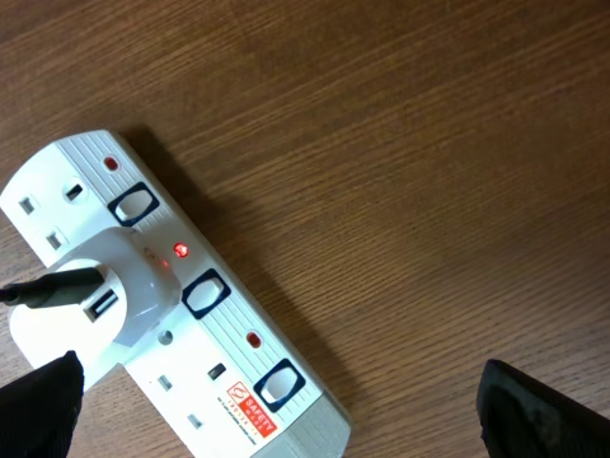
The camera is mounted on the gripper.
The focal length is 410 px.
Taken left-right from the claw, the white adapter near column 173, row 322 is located 2.0 inches left.
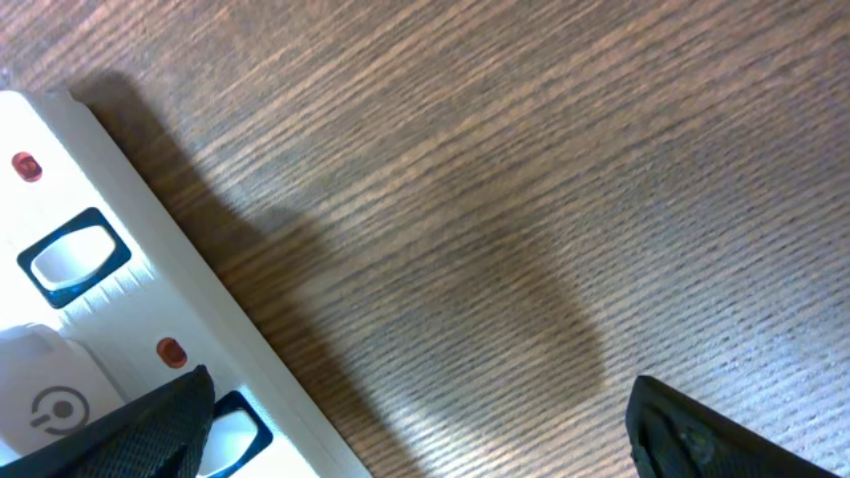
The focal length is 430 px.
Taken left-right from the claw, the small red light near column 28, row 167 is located 3.5 inches left.
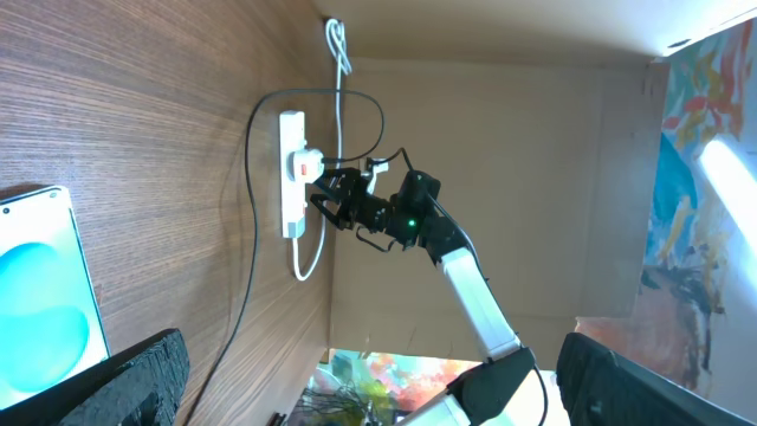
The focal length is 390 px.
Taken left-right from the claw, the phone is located 7.8 inches left.
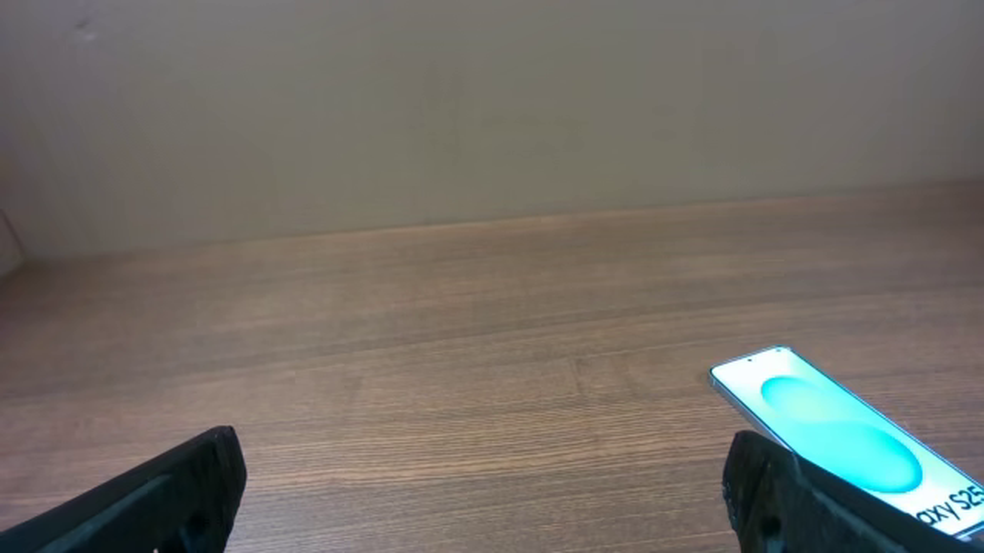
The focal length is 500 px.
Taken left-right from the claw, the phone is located 7.6 inches right.
